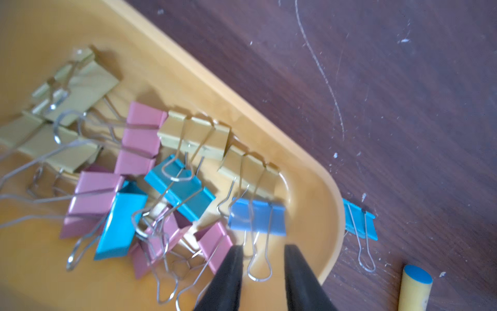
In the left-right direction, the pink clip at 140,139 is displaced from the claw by 93mm left.
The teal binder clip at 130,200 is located 108mm from the end effector's fingertips.
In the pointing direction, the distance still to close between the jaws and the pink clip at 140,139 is 67mm.
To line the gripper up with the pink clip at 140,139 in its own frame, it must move 37mm up.
